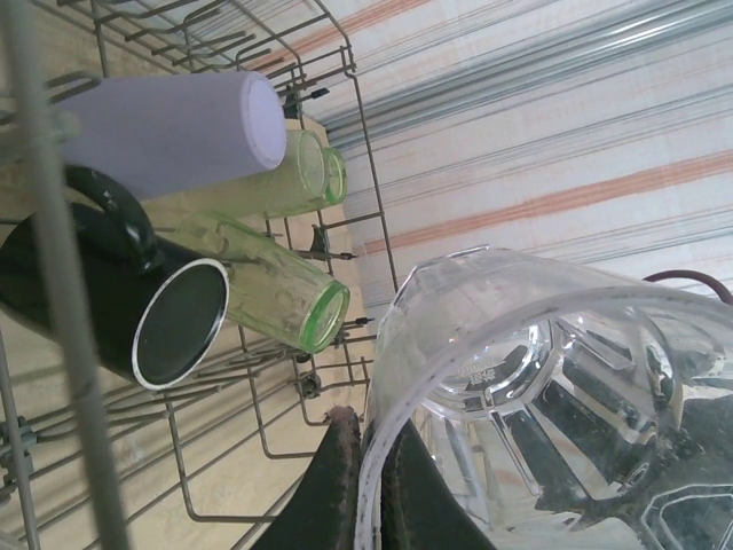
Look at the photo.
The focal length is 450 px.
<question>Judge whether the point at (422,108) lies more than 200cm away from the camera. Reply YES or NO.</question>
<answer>NO</answer>
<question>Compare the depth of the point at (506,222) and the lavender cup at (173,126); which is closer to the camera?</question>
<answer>lavender cup at (173,126)</answer>
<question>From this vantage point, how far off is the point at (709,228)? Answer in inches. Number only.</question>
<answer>29.3</answer>
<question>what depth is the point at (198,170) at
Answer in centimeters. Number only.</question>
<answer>28.2</answer>
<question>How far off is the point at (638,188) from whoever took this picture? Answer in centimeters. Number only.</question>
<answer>77.5</answer>
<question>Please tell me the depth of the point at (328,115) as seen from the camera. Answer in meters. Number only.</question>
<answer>0.879</answer>
